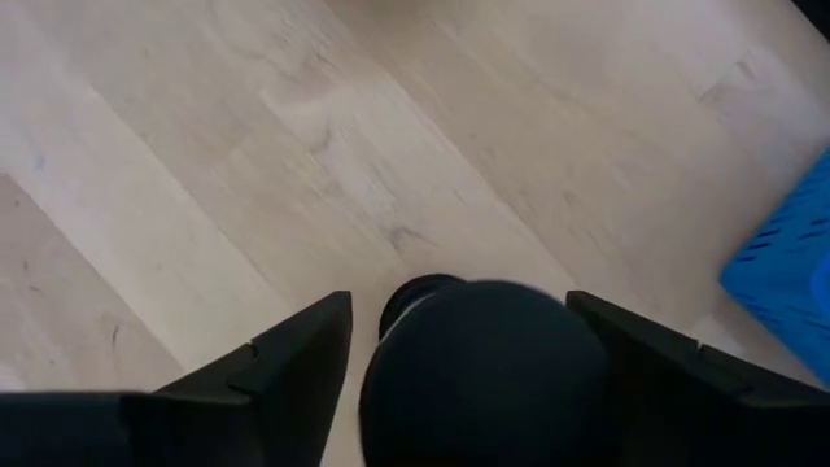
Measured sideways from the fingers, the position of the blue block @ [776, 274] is 12 cm right.
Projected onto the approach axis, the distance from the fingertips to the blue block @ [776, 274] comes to 4 cm.
